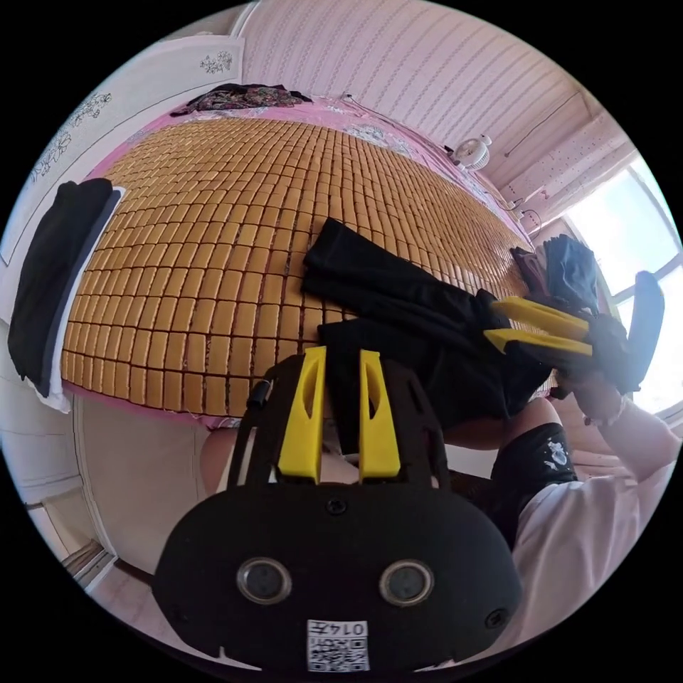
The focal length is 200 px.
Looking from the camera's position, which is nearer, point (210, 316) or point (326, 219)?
point (210, 316)

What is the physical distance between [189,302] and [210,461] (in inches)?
6.70

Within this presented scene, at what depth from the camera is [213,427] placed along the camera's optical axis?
0.183m

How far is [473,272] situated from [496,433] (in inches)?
17.48

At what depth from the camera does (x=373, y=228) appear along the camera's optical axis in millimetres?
284

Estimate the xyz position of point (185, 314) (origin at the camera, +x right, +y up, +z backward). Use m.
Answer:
(-0.162, 0.035, -0.166)

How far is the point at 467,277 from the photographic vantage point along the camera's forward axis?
1.152 ft

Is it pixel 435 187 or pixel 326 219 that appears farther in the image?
pixel 435 187

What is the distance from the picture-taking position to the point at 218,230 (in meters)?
0.199

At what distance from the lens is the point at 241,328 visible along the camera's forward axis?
183 mm

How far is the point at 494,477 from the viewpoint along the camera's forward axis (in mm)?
314

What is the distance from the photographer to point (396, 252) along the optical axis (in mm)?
287

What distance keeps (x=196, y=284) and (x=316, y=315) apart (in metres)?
0.140

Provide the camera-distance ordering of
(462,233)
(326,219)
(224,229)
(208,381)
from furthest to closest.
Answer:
(462,233), (326,219), (224,229), (208,381)

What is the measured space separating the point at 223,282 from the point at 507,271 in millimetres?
713

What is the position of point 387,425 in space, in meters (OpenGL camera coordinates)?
(0.018, -0.030, -0.075)

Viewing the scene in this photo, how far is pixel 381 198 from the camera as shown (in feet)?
1.089

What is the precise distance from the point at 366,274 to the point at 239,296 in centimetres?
14.7

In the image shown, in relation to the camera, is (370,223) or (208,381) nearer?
(208,381)

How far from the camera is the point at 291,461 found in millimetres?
61

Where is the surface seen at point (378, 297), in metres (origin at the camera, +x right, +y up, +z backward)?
(0.042, 0.060, -0.233)

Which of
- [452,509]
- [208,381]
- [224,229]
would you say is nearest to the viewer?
[452,509]
